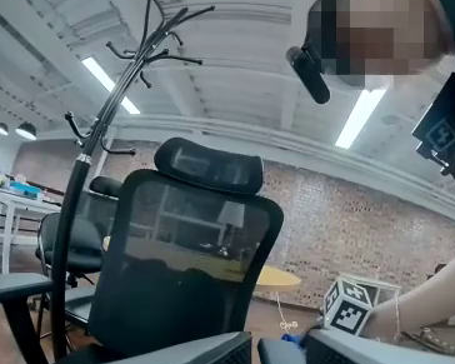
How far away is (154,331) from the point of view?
1.299 ft

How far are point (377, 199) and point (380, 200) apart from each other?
0.07 metres

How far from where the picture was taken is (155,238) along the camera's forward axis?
0.51 meters

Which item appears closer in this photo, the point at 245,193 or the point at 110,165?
the point at 245,193

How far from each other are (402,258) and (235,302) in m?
3.16

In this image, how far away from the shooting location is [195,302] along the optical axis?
43.2cm

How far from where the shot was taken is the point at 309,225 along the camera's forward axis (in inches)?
95.99

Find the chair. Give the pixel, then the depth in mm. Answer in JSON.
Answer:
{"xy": [188, 248], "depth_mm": 502}

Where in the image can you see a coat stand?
[124,80]

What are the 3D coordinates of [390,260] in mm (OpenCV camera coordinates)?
(2457, 1078, 1979)

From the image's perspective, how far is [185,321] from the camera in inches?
16.05

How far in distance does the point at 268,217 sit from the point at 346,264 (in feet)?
8.12

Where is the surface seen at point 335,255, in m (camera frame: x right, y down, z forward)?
(1.524, 1.005, 2.219)

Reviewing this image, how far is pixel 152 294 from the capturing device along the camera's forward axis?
43.7 cm

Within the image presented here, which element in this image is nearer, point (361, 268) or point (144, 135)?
point (361, 268)

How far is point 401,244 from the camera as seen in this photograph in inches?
79.12

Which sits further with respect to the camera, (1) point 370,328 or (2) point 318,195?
(2) point 318,195

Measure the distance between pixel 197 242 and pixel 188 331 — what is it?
246 mm

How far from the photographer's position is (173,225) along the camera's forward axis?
531mm
